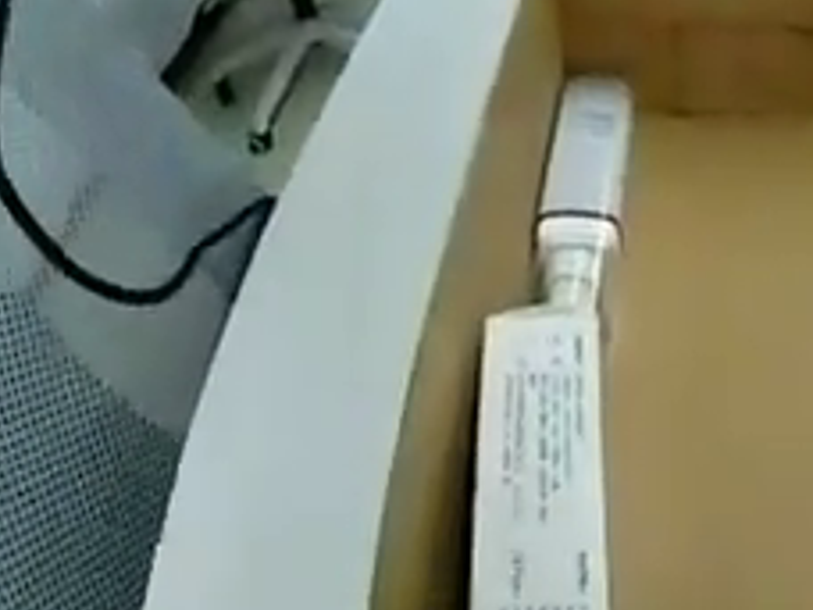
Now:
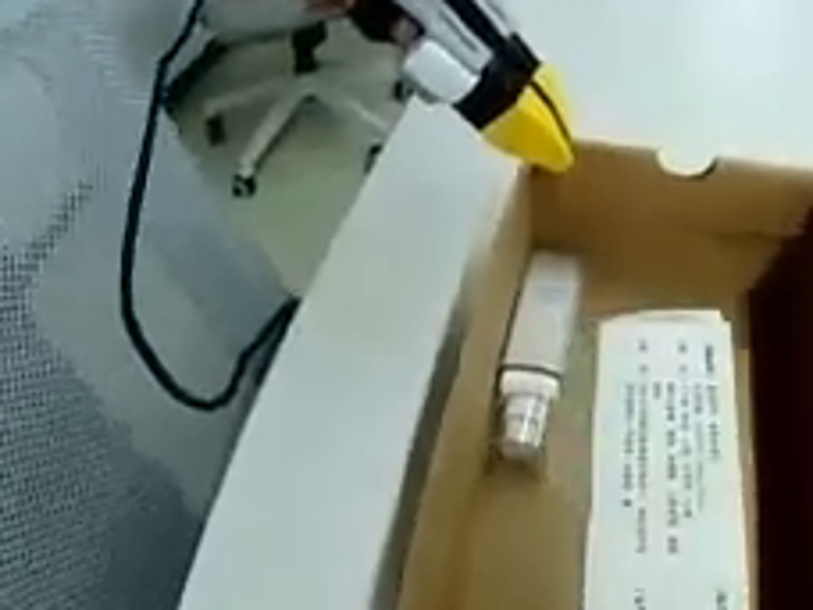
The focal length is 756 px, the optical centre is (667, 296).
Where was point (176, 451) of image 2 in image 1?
[131, 400]
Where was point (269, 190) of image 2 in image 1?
[283, 140]
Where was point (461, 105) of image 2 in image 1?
moved
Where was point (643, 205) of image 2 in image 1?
[696, 5]
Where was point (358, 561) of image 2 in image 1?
[368, 512]
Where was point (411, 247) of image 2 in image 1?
[412, 114]
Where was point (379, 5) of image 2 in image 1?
moved
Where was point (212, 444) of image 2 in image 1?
[180, 385]
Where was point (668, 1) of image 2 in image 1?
out of view
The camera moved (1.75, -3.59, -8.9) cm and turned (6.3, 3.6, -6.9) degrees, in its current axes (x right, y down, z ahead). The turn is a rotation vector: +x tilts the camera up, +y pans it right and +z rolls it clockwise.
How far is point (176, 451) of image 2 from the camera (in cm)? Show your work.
In image 1: (131, 400)
Lens distortion: too large to triangulate
Depth ≈ 29.4 cm
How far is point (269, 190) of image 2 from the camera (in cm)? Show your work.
In image 1: (283, 140)
Lens distortion: too large to triangulate
Depth ≈ 155.9 cm
